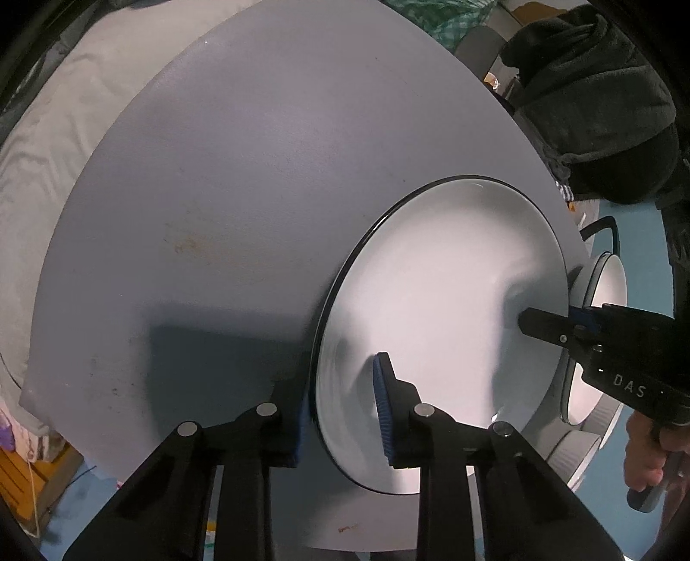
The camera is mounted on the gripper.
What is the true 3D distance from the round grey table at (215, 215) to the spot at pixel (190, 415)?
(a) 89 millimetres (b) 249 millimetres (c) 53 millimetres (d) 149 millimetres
(a)

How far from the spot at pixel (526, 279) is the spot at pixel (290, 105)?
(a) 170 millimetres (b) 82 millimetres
(a)

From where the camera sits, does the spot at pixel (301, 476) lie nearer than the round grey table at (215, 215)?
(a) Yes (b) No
(b)

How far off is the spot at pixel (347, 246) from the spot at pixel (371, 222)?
15 millimetres

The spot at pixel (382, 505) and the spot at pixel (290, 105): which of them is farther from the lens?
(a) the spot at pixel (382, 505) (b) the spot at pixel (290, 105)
(a)

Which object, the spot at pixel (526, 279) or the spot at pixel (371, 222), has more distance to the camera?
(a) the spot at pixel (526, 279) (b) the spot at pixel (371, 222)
(a)

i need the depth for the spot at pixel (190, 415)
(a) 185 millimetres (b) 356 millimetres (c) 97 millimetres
(c)

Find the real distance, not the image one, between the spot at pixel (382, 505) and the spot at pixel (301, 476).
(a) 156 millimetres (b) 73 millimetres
(b)

